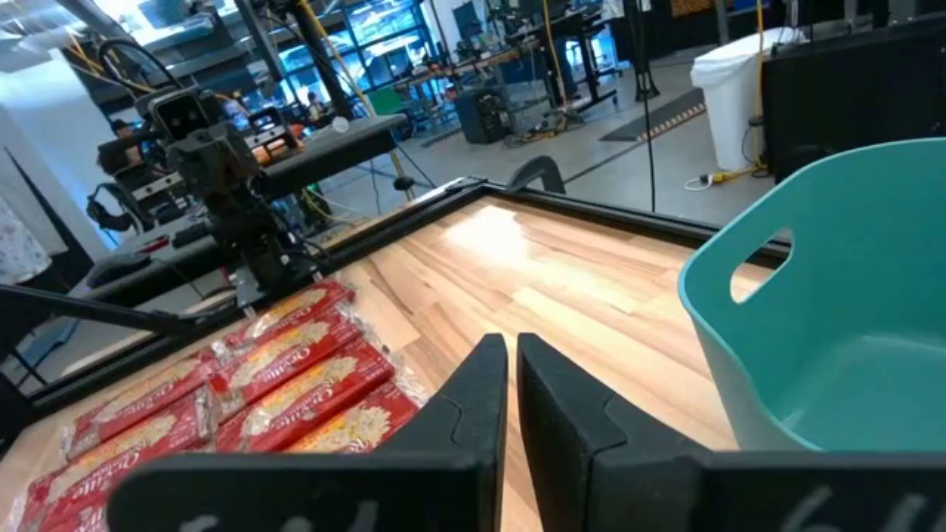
Input: Forward distance along the gripper's pointing direction, fingertips to the popcorn bag seen at x=327, y=389? Answer in cm. Round it. Digits only.
Output: 26
Input: In this wrist-cam shot, is the basket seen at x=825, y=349 on the left or the right side of the fingers?
Output: right
Input: Up or down from the gripper's aim in the wrist cam: how far to the popcorn bag seen at x=327, y=389? Answer in cm. Round it. Digits only. Use signs: + is down.
Output: 19
Input: Compared with the jaws, is the popcorn bag seen at x=327, y=389 on the left or the right?
Output: left
